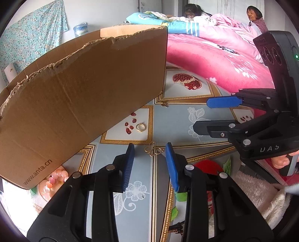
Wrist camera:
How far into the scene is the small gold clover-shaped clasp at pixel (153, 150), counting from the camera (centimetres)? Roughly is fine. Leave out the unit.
13

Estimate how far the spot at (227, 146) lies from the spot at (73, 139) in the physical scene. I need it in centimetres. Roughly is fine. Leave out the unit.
20

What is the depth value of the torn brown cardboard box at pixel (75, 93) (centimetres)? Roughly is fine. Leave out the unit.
9

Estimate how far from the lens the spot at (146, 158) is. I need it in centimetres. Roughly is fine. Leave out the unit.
12

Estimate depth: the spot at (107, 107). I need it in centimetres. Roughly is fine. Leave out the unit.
13

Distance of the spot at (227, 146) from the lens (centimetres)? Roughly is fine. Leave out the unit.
13

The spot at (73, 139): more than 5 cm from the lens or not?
yes

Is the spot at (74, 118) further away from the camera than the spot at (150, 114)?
no

